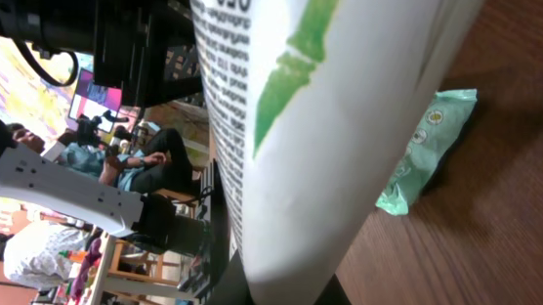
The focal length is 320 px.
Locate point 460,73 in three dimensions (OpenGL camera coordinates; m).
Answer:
(0.178, 0.074, -0.293)

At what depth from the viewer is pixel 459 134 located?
258 mm

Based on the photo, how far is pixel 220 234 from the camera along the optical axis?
1.901 feet

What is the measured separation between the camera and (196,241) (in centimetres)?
56.9

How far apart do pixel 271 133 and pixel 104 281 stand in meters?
1.77

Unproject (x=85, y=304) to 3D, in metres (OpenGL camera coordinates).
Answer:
(-0.847, -0.691, -1.456)

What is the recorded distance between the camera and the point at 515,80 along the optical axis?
0.25m

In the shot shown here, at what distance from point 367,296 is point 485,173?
15.0cm

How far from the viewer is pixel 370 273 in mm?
302

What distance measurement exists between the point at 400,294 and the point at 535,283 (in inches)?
3.86

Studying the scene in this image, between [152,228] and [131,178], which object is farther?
[131,178]

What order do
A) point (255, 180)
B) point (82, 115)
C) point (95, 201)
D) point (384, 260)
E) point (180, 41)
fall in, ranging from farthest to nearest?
1. point (82, 115)
2. point (95, 201)
3. point (384, 260)
4. point (180, 41)
5. point (255, 180)

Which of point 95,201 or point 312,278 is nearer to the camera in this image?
point 312,278

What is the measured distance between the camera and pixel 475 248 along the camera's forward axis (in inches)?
9.21

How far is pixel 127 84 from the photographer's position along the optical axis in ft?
0.67

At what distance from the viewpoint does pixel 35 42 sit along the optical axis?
207 millimetres

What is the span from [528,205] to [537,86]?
9.2 centimetres

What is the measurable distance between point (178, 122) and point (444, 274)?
7.701ft

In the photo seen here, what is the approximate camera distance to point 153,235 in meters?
0.52

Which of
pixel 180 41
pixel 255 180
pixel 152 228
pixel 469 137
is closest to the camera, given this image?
pixel 255 180

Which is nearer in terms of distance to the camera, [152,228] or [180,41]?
[180,41]

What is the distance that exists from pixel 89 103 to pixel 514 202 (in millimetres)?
2656

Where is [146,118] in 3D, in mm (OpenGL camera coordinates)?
(-928, 250, -2342)
